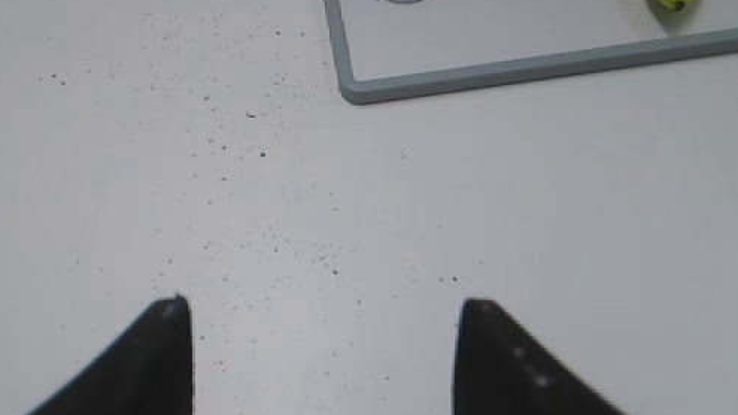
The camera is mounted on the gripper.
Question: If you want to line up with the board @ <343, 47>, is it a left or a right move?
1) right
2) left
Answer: 1)

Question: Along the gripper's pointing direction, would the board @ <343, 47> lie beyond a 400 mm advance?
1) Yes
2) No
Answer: 2)

